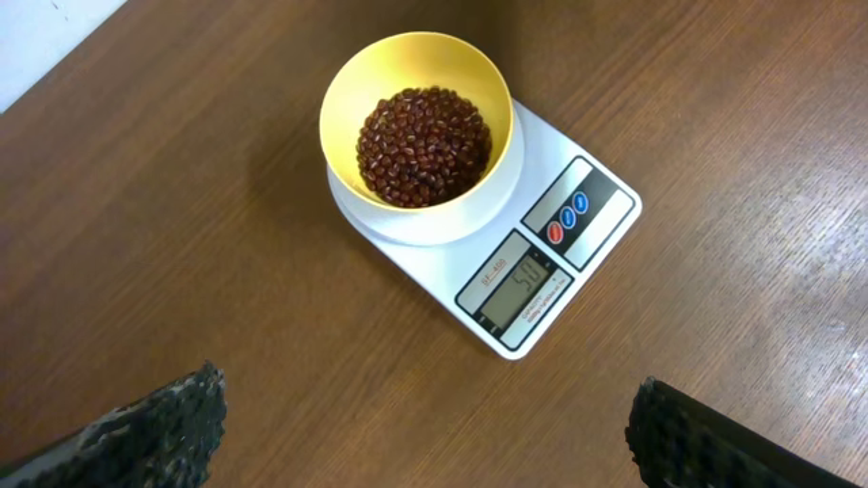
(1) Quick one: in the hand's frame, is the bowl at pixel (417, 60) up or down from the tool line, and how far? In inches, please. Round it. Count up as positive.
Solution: +2
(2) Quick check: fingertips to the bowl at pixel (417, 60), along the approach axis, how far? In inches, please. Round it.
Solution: 10
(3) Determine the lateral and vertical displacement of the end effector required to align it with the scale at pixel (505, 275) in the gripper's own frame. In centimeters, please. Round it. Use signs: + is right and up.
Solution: (+5, -8)
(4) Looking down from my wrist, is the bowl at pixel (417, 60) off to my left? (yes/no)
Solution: yes
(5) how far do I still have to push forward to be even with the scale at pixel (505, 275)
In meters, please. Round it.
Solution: 0.20
